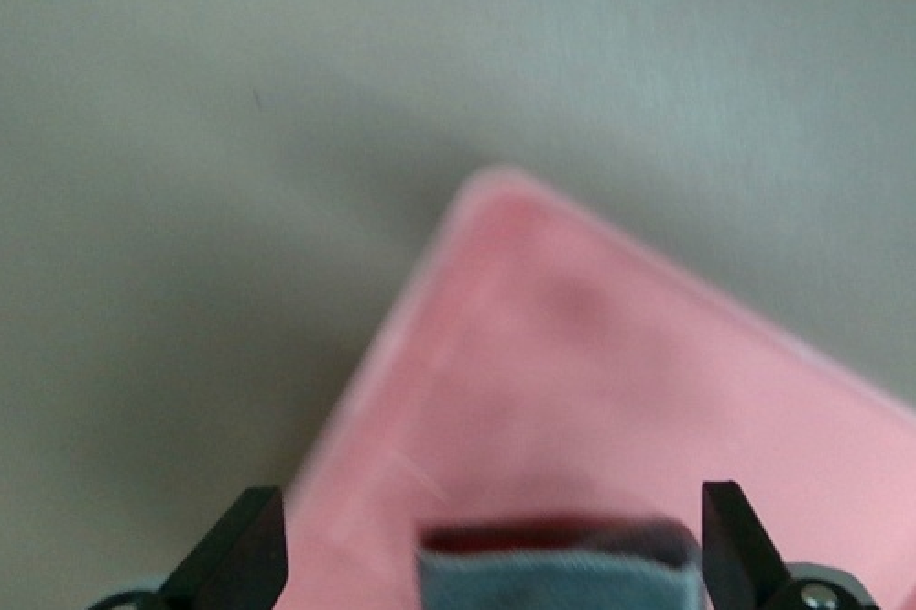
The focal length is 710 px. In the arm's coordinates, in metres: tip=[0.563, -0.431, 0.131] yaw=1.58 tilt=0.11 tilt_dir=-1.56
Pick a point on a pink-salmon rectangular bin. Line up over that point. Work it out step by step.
Pink-salmon rectangular bin: pixel (552, 370)
Where the gripper would land: (549, 344)
Gap right in the image ≈ 0.001 m
Gap up in the image ≈ -0.011 m
Image right, in the arm's axes = (cos(yaw), sin(yaw)) = (cos(1.58), sin(1.58)) = (-0.009, 1.000)
Image up, in the arm's axes = (-sin(yaw), cos(yaw)) = (-1.000, -0.009)
Move = gap right * image right + gap up * image up = 0.001 * (-0.009, 1.000) + (-0.011) * (-1.000, -0.009) = (0.011, 0.001) m
New position = tip + move = (0.563, -0.431) + (0.011, 0.001) = (0.574, -0.430) m
Length of the move = sqrt(0.011^2 + 0.001^2) = 0.011 m
Lined up to begin with (within 0.02 m)? 0.011 < 0.02, so yes
